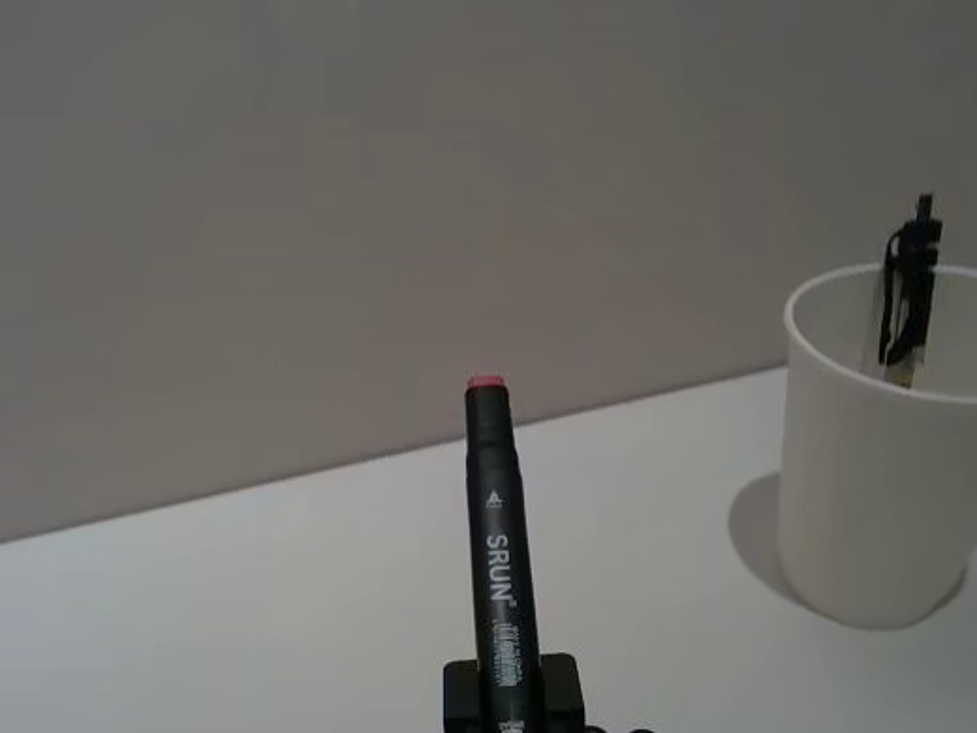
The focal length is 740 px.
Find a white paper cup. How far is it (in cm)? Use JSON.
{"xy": [902, 467], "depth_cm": 21.7}
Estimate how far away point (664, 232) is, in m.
0.355
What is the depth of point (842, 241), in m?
0.383
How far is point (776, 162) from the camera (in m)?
0.349
